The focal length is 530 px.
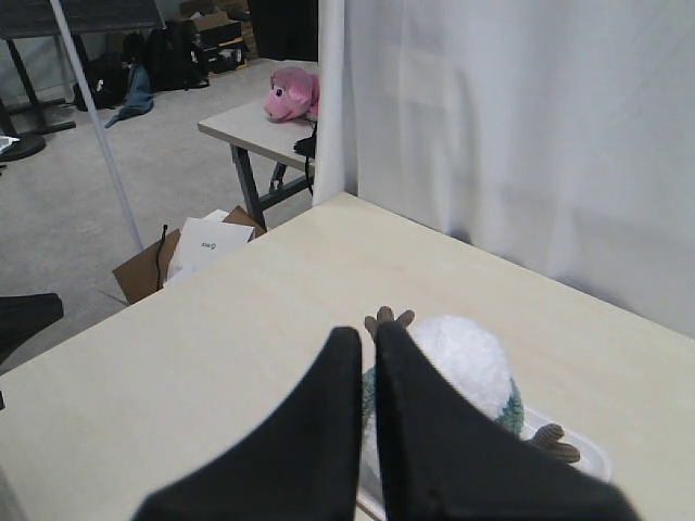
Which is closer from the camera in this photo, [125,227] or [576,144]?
[576,144]

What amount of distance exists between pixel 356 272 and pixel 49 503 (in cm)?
45.9

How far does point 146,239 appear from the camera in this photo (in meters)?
2.18

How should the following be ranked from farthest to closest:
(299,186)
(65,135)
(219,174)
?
(65,135), (219,174), (299,186)

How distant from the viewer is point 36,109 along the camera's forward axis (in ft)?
11.48

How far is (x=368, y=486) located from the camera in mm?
517

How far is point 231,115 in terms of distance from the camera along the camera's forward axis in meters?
1.37

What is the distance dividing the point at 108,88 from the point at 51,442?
3343 mm

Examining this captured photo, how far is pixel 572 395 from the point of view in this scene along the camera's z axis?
1.962ft

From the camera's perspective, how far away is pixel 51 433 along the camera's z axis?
1.958 ft

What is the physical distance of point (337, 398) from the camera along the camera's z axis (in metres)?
0.08

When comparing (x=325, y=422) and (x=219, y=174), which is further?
(x=219, y=174)

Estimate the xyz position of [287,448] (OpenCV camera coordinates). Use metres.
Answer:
(-0.008, 0.027, 0.069)

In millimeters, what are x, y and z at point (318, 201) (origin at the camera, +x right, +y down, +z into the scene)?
(-50, -69, 973)

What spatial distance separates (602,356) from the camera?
0.64 meters

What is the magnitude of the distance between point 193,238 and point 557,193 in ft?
3.34

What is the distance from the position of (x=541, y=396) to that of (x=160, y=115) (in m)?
3.16

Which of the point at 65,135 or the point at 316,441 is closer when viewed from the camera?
the point at 316,441

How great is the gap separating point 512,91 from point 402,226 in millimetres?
295

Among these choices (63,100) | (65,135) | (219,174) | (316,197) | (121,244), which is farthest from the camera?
(63,100)

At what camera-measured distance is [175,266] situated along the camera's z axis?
1.43 metres

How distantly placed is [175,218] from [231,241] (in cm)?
102.3

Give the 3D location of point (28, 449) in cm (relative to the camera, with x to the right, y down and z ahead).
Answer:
(-34.1, 22.6, 58.1)
